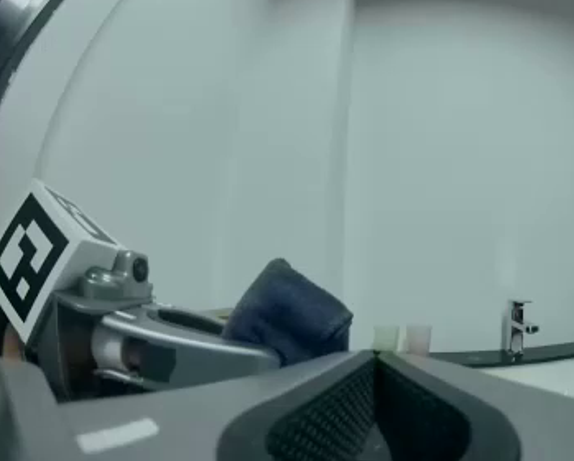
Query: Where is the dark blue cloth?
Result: It is held at the tip of the other gripper, on the left side of the view.
Query: Could you estimate how far the faucet at <517, 326> is from the camera?
Result: Approx. 458 mm
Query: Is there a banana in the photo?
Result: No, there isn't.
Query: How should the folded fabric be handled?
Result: Pinch it firmly enough that it doesn't slip, and move it slowly so it stays folded.
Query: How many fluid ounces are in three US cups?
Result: Three US cups equal 24 US fluid ounces.
